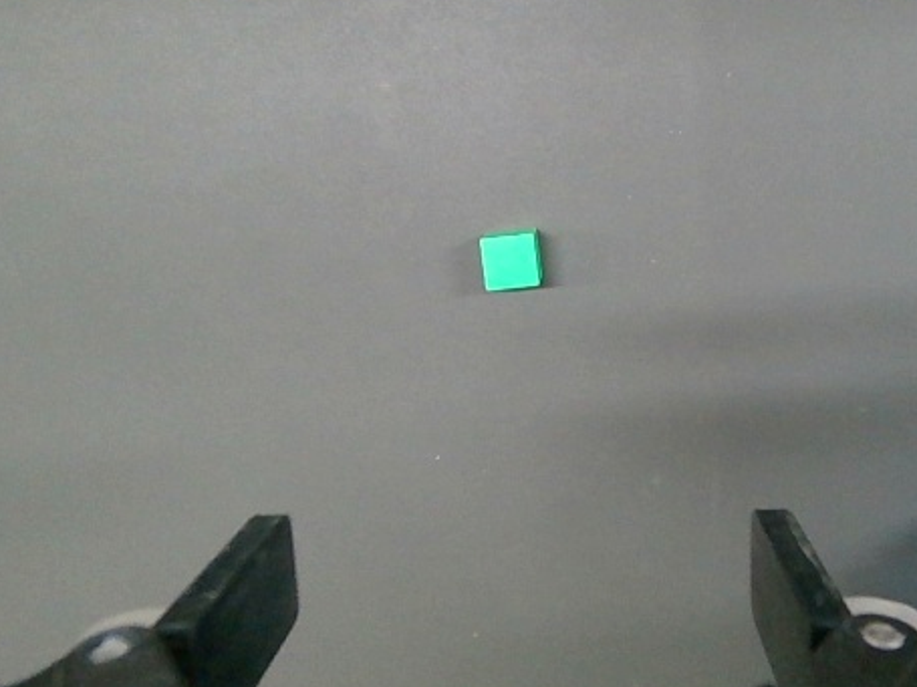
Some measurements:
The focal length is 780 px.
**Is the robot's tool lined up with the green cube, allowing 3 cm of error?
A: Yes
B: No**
B

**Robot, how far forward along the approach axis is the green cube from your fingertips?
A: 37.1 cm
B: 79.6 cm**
A

